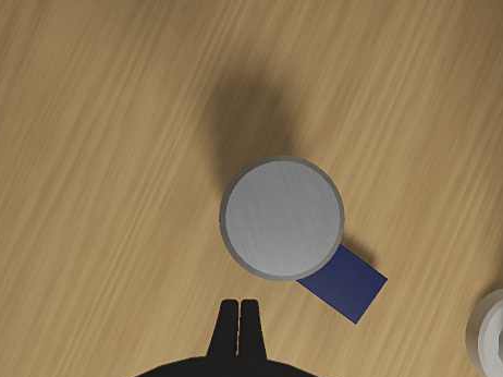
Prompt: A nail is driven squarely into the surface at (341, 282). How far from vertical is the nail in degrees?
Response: 0

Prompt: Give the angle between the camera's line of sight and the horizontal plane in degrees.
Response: 86

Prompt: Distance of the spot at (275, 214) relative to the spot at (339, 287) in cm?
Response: 12

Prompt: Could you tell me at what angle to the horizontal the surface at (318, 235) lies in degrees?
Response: 0

